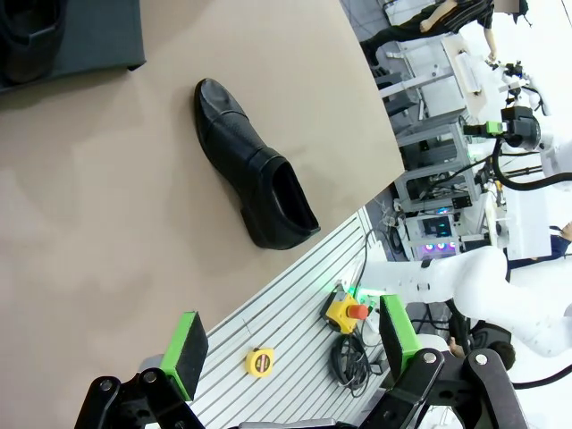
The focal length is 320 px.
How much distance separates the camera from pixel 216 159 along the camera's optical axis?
444mm

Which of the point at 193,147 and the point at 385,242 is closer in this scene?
the point at 193,147

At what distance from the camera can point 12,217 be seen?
26.3 cm

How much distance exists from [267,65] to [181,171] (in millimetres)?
281

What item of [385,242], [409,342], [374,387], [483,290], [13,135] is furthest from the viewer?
[385,242]

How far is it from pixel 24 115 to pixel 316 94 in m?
0.547

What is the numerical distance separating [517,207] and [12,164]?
112.95 inches

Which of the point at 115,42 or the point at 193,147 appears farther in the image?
the point at 193,147

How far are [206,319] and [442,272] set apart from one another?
0.583 m

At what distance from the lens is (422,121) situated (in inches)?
112.70

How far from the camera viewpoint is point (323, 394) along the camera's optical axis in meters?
0.762

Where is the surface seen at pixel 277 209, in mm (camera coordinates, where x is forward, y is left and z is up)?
(423, 13, 13)

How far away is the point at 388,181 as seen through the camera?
0.819 meters

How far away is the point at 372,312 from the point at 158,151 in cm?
71.1

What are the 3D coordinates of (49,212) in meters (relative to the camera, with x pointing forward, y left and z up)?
(0.296, 0.266, 0.008)

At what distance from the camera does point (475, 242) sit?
238.1cm

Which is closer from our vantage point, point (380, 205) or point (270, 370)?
point (270, 370)

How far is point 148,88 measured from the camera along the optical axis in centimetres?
39.5

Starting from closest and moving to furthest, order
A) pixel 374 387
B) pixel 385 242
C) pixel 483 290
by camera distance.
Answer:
pixel 483 290, pixel 374 387, pixel 385 242

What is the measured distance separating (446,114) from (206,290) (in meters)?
3.065

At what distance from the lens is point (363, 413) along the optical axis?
87.5 centimetres

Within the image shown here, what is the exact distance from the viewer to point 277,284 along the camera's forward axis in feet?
2.305

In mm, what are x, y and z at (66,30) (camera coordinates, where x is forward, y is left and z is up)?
(249, 238, 204)
